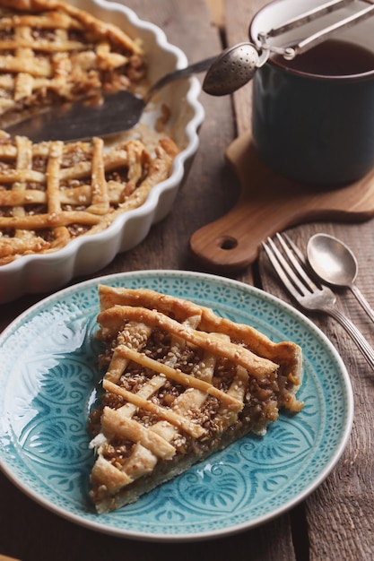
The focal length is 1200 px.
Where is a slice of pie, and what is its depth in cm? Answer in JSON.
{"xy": [178, 390], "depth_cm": 64.6}
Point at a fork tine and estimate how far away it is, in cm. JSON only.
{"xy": [283, 269], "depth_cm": 75.3}
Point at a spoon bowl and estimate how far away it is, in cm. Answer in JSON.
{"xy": [332, 260], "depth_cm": 75.8}
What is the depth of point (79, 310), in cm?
69.9
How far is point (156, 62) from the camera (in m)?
0.88
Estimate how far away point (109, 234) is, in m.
0.72
